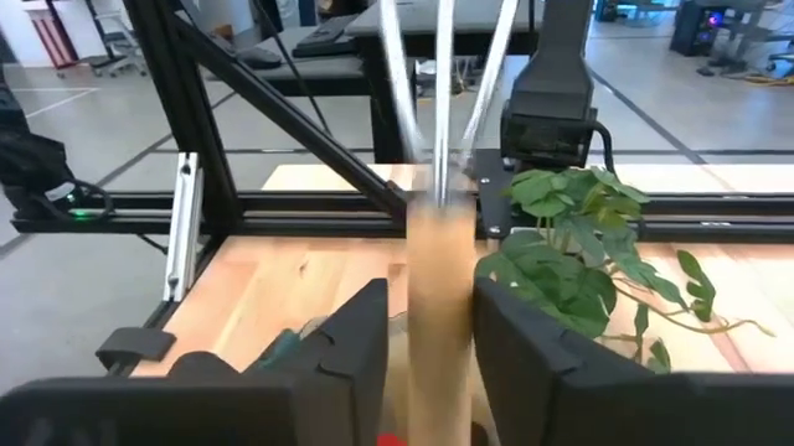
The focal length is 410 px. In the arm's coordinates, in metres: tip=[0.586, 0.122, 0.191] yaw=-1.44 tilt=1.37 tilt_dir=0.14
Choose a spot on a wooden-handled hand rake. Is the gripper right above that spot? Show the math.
Wooden-handled hand rake: pixel (437, 236)
Where the gripper would land: (432, 294)
Gap right in the image ≈ 0.001 m
Gap up in the image ≈ -0.003 m
Image right, in the arm's axes = (cos(yaw), sin(yaw)) = (cos(-1.44), sin(-1.44)) = (0.130, -0.991)
Image up, in the arm's axes = (-sin(yaw), cos(yaw)) = (0.991, 0.130)
Move = gap right × image right + gap up × image up = 0.001 × (0.130, -0.991) + (-0.003) × (0.991, 0.130) = (-0.003, -0.001) m
New position = tip + move = (0.586, 0.122) + (-0.003, -0.001) = (0.583, 0.121) m
Length of the move = √((-0.003)² + (-0.001)²) = 0.003 m
Lined up (within 0.02 m)? 0.003 < 0.02, so yes
